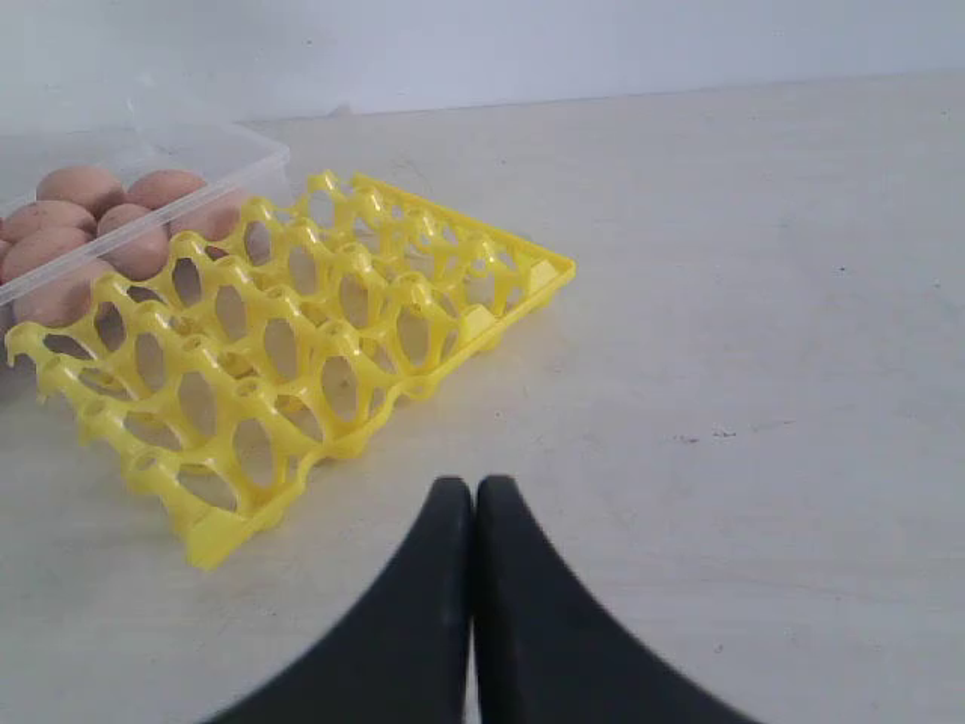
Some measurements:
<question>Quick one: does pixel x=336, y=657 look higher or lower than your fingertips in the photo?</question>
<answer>lower</answer>
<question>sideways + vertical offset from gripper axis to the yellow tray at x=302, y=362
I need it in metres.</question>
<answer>left: 0.083 m; down: 0.069 m</answer>
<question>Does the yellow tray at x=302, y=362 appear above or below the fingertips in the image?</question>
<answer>above</answer>
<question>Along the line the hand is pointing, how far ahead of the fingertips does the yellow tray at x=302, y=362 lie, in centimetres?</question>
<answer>23.4 cm</answer>
